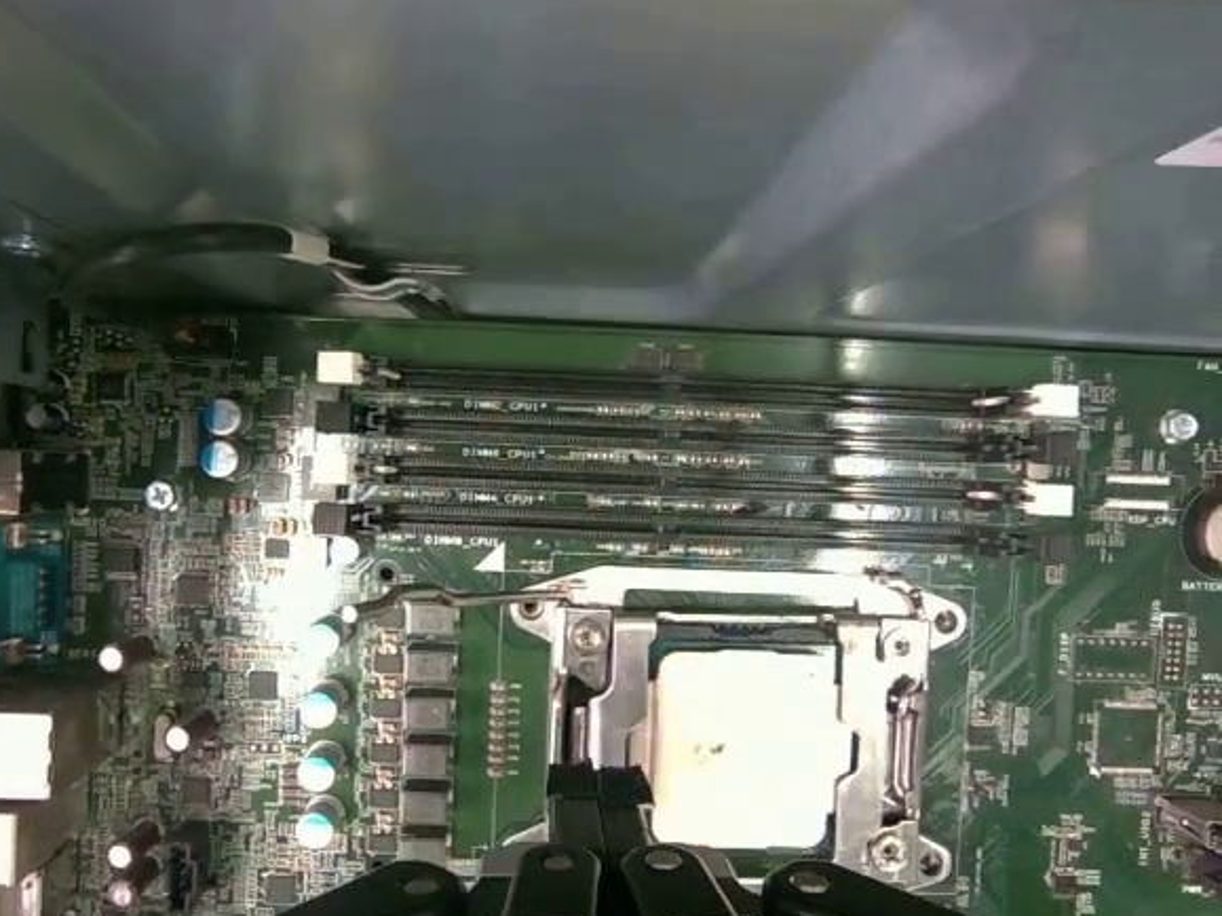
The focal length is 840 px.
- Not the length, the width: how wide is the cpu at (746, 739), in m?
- 0.045 m
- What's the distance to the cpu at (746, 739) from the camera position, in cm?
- 18.2 cm, roughly.
